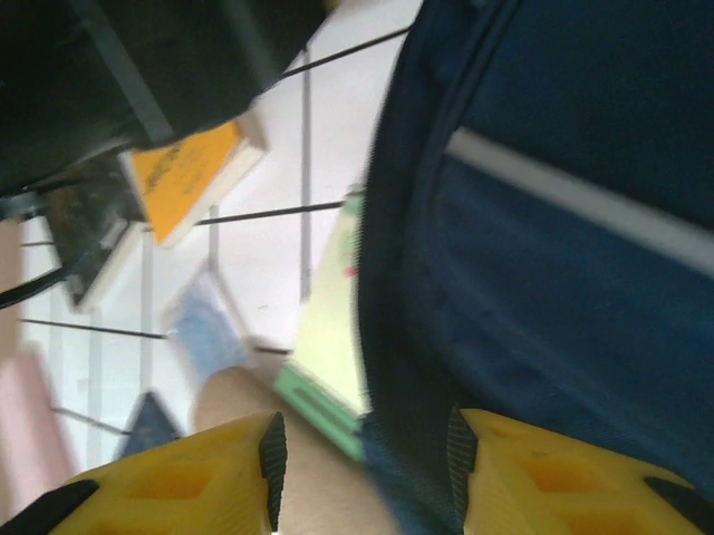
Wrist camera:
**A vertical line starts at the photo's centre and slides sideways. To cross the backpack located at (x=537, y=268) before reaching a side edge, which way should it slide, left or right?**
right

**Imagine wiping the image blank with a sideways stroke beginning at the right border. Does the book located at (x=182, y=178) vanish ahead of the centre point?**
no

